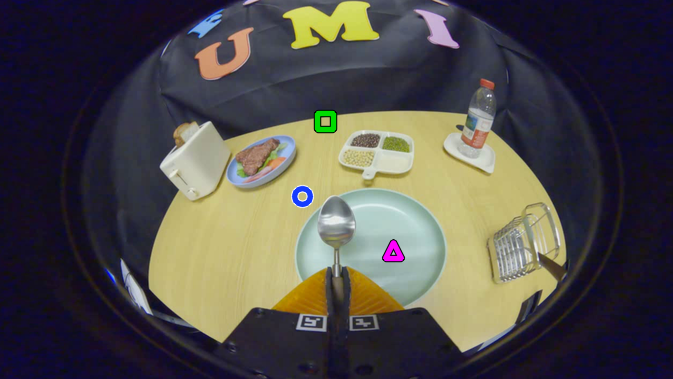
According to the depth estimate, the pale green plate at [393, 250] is 8.2 inches from the camera.
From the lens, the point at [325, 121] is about 22.4 inches away.
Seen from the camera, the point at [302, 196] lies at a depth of 12.5 inches.
